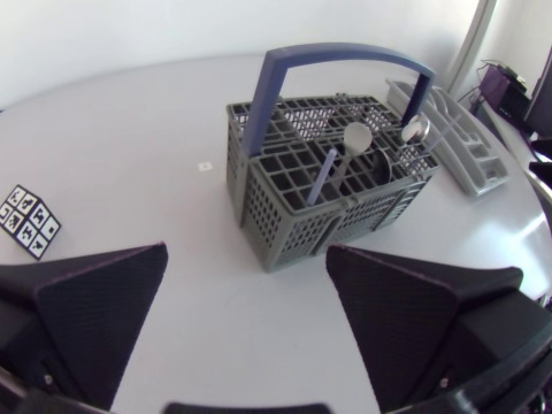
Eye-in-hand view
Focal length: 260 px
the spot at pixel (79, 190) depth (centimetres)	28.9
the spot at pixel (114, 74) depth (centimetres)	47.8
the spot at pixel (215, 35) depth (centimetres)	53.8
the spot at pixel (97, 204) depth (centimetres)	28.4
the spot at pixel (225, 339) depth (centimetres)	23.2
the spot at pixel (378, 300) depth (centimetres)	7.4
